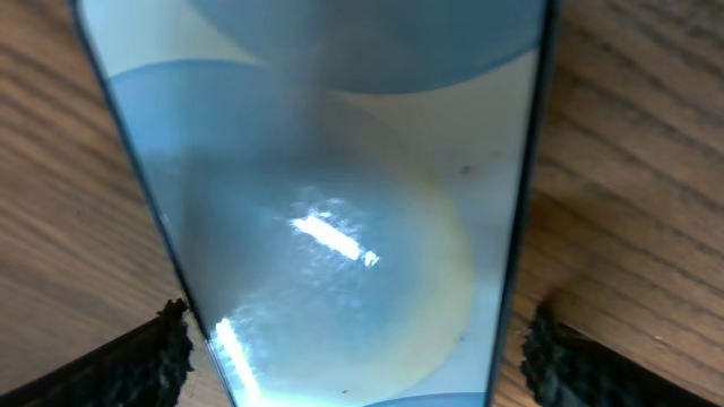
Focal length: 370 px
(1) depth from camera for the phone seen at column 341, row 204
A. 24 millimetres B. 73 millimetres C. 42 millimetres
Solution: B
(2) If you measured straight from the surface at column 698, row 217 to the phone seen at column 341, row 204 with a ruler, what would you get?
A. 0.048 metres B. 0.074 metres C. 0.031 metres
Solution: B
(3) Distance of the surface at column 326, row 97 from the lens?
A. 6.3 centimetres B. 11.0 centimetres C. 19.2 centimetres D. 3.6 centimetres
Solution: A
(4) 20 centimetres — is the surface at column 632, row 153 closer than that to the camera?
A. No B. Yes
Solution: B
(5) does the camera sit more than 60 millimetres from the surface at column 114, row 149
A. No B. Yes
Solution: B
